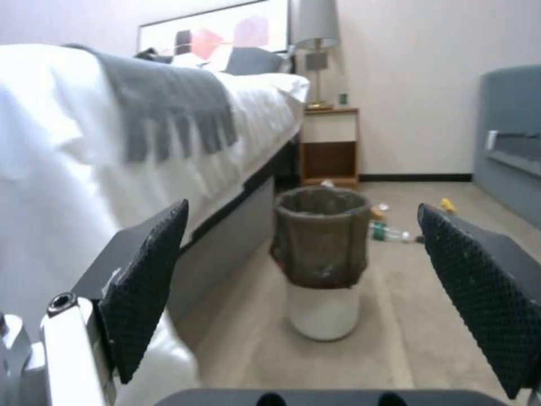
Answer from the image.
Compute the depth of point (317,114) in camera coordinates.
171.3 cm
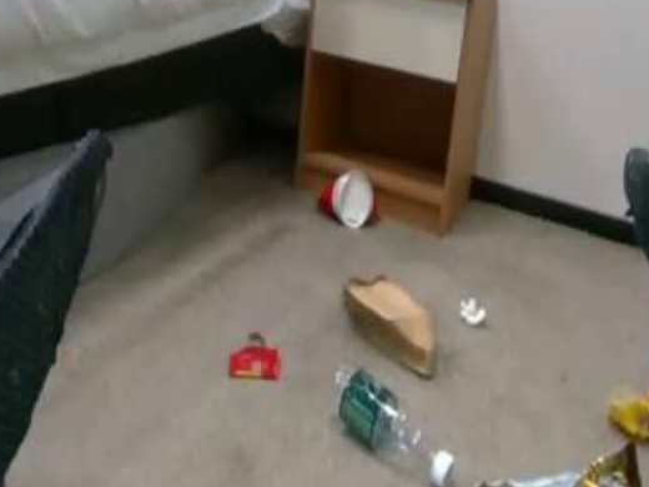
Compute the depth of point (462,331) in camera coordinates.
101.5 cm
